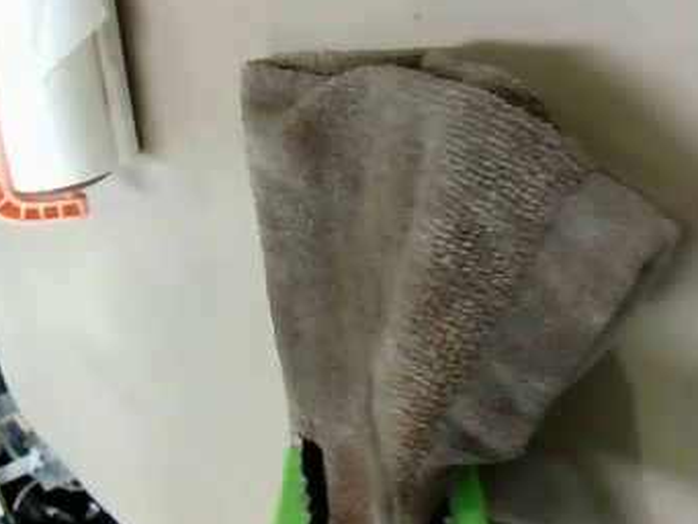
Pixel (306, 469) — depth (mm)? Format: JSON
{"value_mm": 136}
Can you tell how much farther the camera is from pixel (142, 473) than from pixel (643, 89) (mm)? Format: JSON
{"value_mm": 331}
Let me know the depth of pixel (668, 359). Report lengths in mm. Format: JSON
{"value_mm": 157}
please estimate depth for pixel (162, 420)
Report lengths in mm. Format: JSON
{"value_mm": 409}
I'm trying to tell which is farther from the camera, pixel (76, 7) or pixel (522, 3). Format: JSON
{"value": "pixel (76, 7)"}
How far apart are pixel (162, 420) and pixel (668, 359) in real space, point to point (mm)? Format: JSON
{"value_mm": 315}
